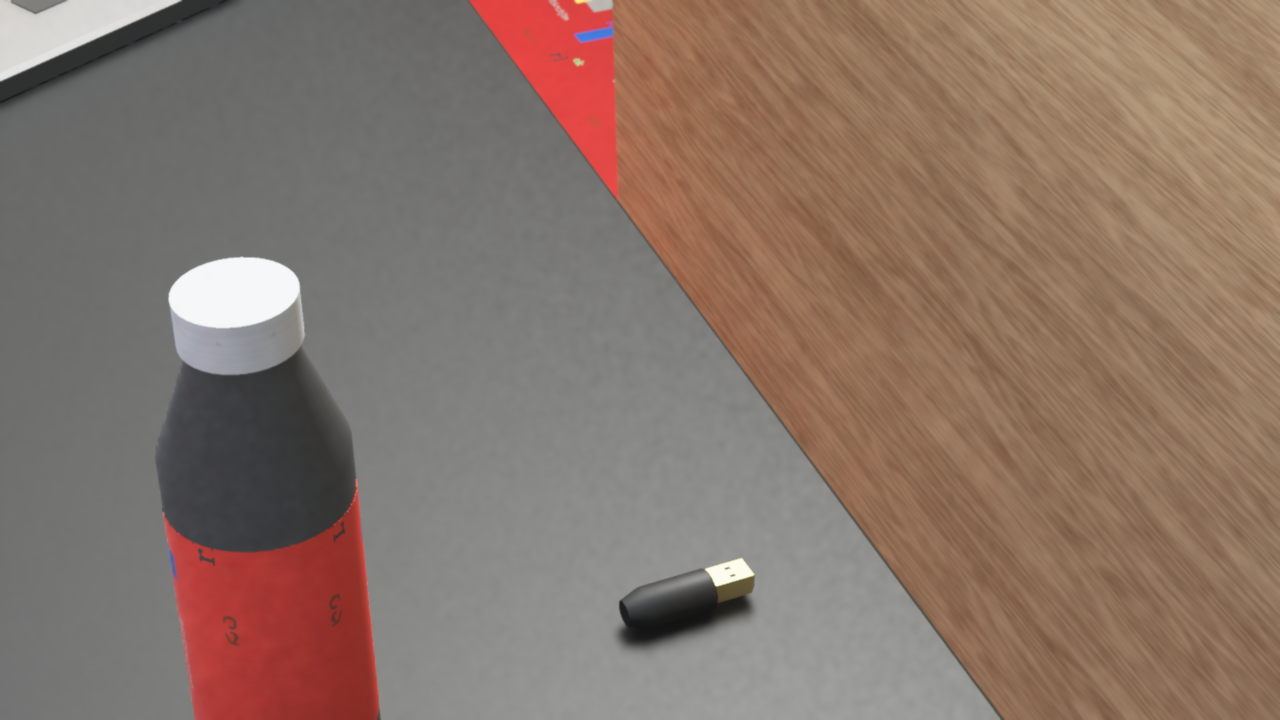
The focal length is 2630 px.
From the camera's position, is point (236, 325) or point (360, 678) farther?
point (360, 678)

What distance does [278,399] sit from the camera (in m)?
0.612

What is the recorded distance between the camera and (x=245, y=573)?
2.054ft

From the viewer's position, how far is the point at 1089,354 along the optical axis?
3.705 ft

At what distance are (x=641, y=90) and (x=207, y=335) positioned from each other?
1053 mm

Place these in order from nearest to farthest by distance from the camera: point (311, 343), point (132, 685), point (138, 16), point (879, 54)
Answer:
point (132, 685) < point (311, 343) < point (138, 16) < point (879, 54)

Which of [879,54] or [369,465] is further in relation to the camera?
[879,54]

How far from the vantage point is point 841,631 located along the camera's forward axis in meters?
0.726

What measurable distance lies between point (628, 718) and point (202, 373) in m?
0.161

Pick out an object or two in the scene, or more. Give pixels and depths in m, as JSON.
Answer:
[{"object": "bottle", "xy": [262, 508], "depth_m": 0.616}]

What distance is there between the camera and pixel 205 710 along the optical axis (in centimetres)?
66.0

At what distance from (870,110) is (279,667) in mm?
714

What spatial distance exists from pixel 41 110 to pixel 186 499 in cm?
40.5

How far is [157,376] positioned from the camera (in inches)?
32.96

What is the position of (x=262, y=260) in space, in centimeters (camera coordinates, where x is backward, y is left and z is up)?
(-62.1, 8.9, 2.3)

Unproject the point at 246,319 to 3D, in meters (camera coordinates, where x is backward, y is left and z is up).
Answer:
(-0.600, 0.090, 0.009)

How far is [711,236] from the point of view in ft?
5.149

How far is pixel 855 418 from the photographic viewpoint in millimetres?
1410
